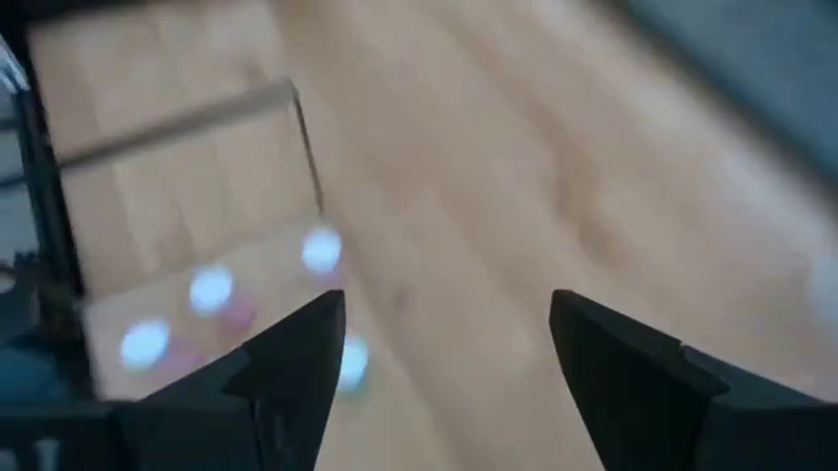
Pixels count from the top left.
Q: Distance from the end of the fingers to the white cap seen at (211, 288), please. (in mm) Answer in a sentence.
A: From the fingertips, the distance to the white cap seen at (211, 288) comes to 286 mm.
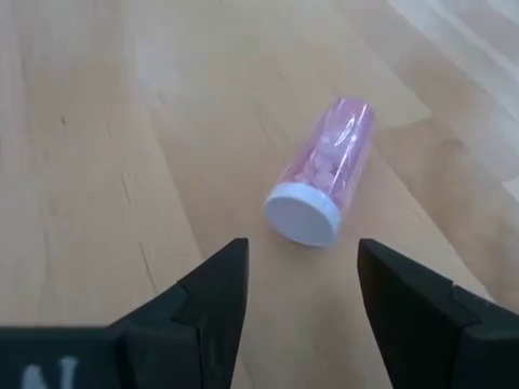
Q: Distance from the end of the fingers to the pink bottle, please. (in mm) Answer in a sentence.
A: From the fingertips, the distance to the pink bottle comes to 20 mm.
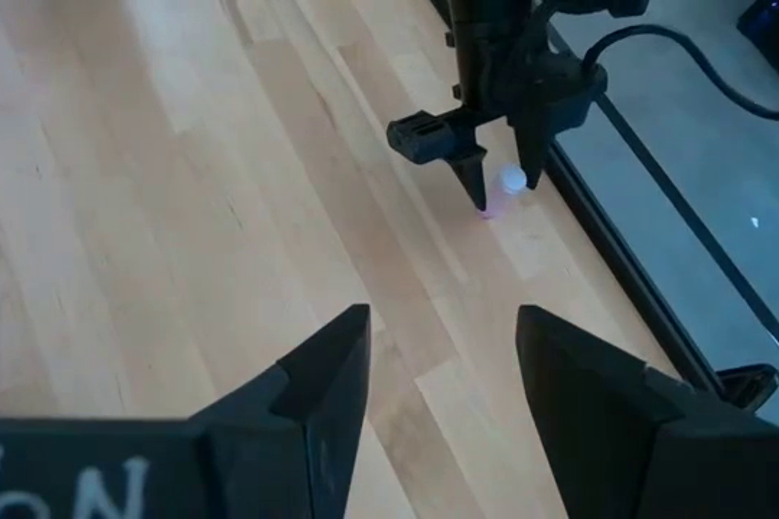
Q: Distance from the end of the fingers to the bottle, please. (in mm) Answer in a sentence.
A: From the fingertips, the distance to the bottle comes to 325 mm.
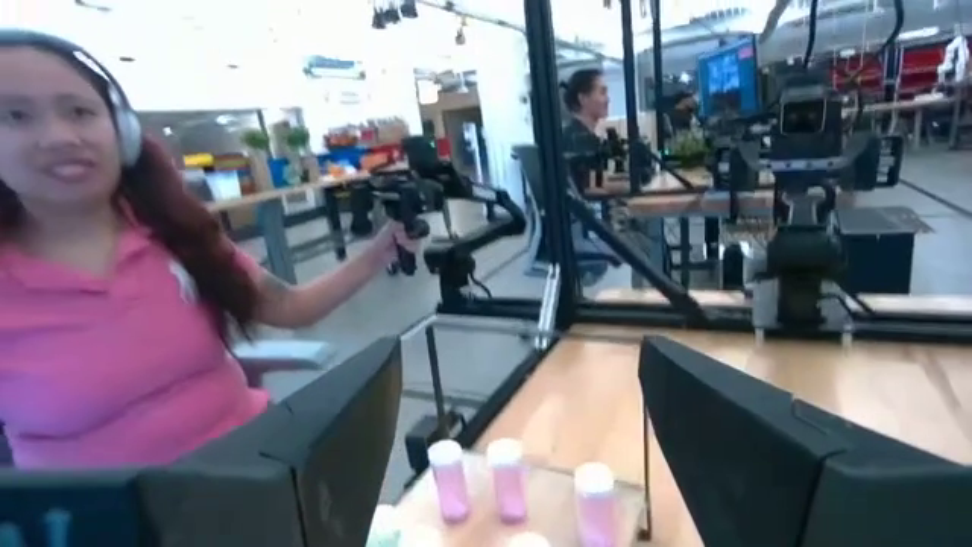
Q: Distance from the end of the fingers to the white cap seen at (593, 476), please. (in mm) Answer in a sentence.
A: From the fingertips, the distance to the white cap seen at (593, 476) comes to 282 mm.
